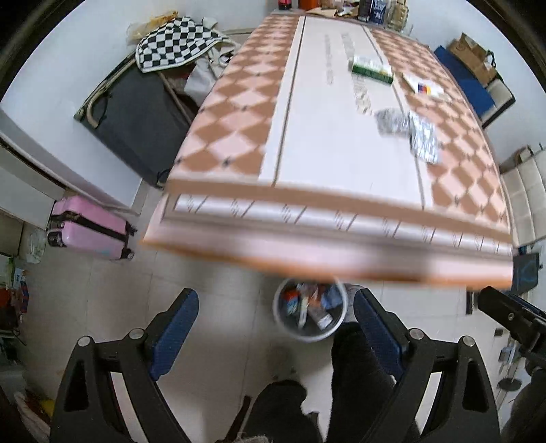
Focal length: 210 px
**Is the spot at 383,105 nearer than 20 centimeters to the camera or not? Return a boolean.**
false

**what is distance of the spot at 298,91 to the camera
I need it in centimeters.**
31.8 centimeters

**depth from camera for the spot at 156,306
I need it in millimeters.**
900 millimeters

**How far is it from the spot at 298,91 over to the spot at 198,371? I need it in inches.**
44.5 inches

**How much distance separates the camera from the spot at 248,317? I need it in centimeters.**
87.1 centimeters

